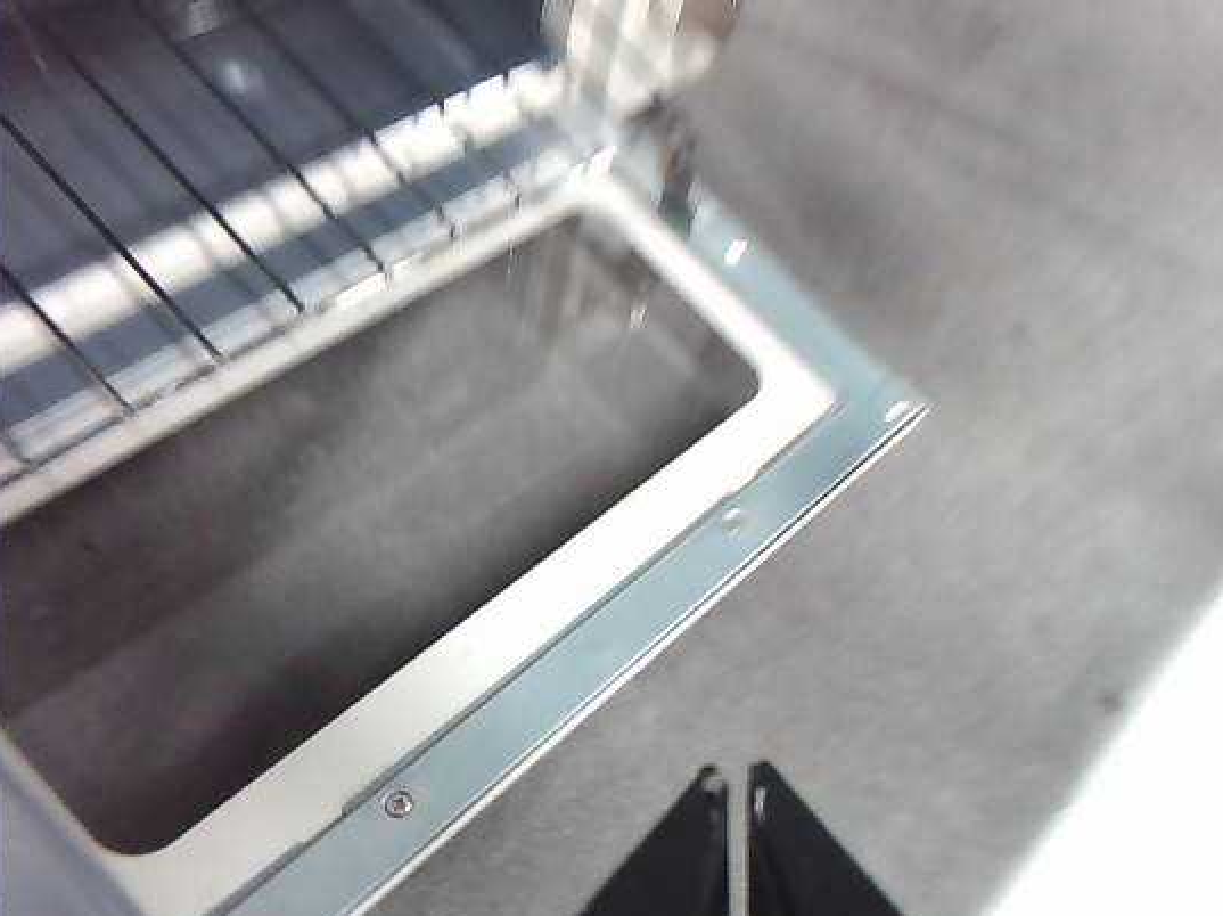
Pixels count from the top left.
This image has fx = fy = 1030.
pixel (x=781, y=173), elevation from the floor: 0.000 m
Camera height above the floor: 0.303 m
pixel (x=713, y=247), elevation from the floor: 0.023 m
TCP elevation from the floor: 0.179 m
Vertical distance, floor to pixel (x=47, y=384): 0.037 m
